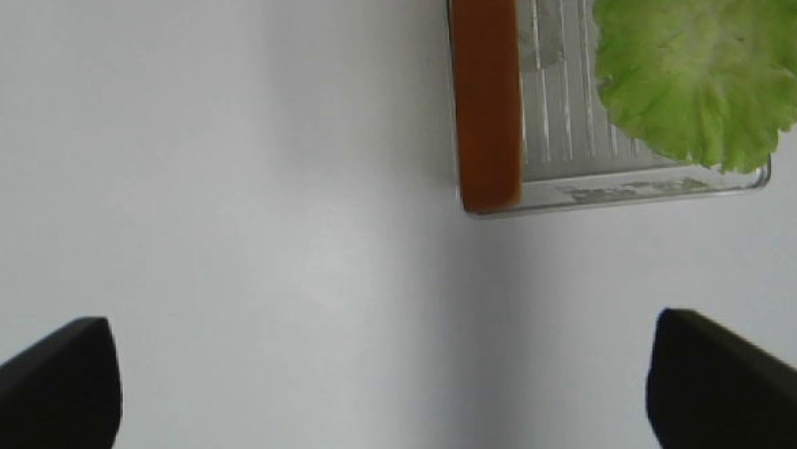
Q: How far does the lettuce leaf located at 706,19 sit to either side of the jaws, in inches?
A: Right: 6.0in.
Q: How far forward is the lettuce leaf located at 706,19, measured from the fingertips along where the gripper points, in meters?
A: 0.216m.
